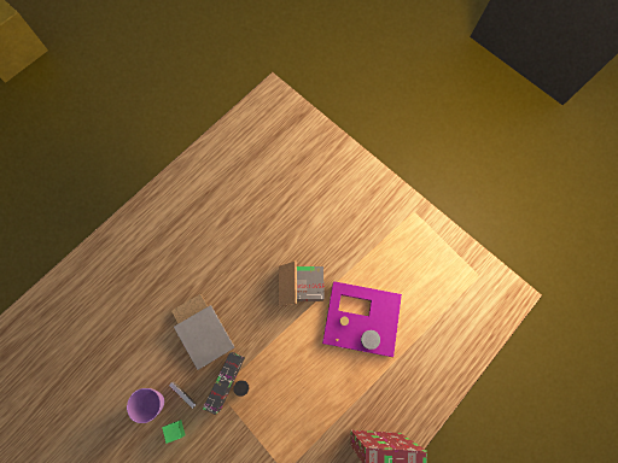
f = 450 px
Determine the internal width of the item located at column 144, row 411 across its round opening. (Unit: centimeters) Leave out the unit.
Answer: 7
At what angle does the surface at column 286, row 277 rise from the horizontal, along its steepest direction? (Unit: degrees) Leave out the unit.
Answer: 54
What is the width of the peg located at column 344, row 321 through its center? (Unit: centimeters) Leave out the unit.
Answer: 2
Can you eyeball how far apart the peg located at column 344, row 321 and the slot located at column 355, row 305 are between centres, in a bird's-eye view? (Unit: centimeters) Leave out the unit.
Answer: 5
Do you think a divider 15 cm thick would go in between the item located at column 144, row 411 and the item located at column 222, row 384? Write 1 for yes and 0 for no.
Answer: 0
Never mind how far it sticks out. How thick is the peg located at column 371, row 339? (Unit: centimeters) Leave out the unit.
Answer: 5
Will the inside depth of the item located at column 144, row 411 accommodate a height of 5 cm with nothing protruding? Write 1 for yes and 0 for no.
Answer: 1
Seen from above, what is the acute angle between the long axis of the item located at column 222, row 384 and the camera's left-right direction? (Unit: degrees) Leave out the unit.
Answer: 66
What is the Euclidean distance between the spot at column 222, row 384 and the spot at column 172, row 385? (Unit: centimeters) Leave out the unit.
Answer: 14
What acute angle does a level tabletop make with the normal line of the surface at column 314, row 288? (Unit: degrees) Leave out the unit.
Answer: 90
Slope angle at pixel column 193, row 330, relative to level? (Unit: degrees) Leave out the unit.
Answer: 9
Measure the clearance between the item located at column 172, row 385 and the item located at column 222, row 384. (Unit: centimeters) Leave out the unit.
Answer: 3
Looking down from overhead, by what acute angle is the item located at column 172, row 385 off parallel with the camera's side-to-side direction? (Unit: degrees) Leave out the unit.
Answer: 41
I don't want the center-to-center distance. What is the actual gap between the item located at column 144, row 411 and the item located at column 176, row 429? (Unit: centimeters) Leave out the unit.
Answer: 3
